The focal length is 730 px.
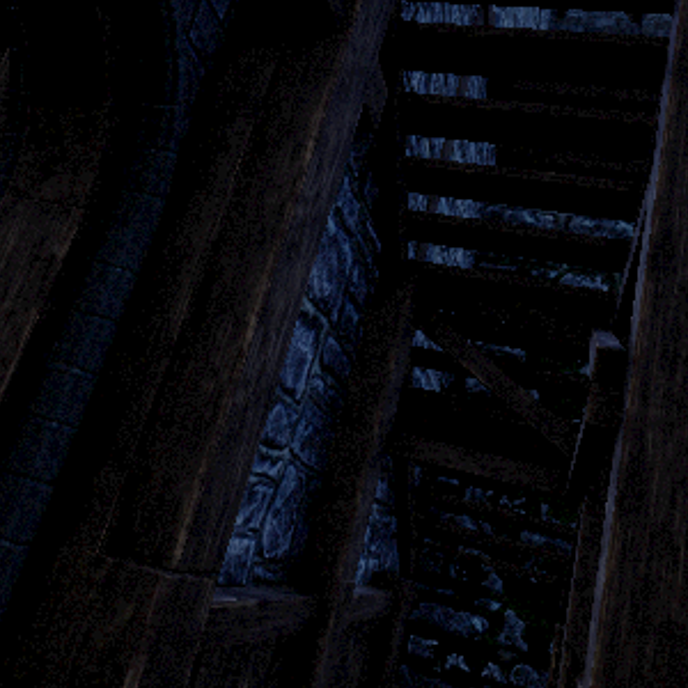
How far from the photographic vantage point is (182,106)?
2.46m

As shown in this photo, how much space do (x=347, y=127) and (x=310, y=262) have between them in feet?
1.92

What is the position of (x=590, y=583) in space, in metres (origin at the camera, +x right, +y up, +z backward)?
(1.24, -1.16, -3.84)

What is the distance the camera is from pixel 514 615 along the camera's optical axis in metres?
7.43

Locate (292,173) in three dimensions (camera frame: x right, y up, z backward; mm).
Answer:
(-185, 626, -2578)

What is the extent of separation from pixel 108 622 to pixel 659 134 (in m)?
2.37

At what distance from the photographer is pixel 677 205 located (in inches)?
87.0

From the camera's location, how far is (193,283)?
251cm

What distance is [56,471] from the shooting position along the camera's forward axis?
90.1 inches

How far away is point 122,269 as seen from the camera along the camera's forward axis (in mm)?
2404

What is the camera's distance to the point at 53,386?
7.59ft

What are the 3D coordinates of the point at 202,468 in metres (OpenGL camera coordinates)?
(-0.43, -0.36, -2.34)

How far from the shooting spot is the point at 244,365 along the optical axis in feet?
7.98

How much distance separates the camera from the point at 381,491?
20.0 feet

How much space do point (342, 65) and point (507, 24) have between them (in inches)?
292

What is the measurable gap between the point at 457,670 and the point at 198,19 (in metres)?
6.62

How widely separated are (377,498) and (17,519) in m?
4.01
